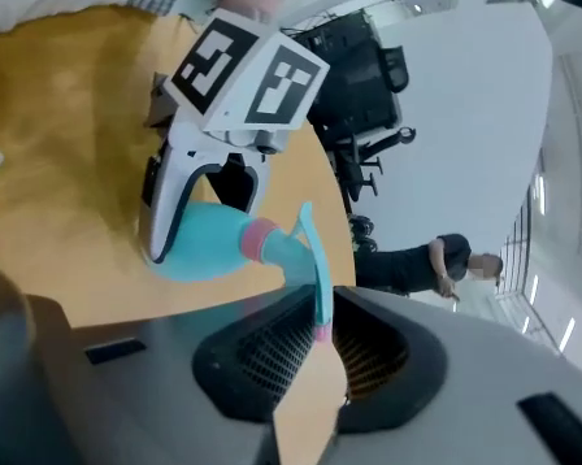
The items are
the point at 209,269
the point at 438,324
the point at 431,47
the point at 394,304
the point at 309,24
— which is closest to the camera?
the point at 438,324

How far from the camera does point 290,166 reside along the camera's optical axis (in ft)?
1.445

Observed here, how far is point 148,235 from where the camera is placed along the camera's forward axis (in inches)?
5.88

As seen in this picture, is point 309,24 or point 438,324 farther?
point 309,24

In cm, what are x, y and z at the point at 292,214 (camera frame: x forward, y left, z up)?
(44.2, -0.4, 3.9)

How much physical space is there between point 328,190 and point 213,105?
558mm

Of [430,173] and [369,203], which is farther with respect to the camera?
[369,203]

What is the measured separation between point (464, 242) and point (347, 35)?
249.2 centimetres

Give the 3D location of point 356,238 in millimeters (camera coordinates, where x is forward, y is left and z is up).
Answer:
(2852, -977, -107)

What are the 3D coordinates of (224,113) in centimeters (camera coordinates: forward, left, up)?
(9.6, 4.0, 6.5)

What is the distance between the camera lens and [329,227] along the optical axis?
1.992 feet

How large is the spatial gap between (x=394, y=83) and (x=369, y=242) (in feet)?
7.352

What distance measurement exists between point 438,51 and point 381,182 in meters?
1.986

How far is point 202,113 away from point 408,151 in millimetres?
2721

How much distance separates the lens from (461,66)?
129.9 centimetres

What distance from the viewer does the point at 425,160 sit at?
2.046 metres

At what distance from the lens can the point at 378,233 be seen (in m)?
2.803

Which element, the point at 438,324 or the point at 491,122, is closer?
the point at 438,324

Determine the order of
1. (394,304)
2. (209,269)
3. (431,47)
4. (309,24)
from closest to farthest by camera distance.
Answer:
(394,304), (209,269), (431,47), (309,24)

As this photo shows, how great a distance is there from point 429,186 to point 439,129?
77.8cm

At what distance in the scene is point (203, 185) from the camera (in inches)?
10.32

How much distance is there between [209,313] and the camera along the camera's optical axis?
0.081m

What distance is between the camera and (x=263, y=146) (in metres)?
0.151
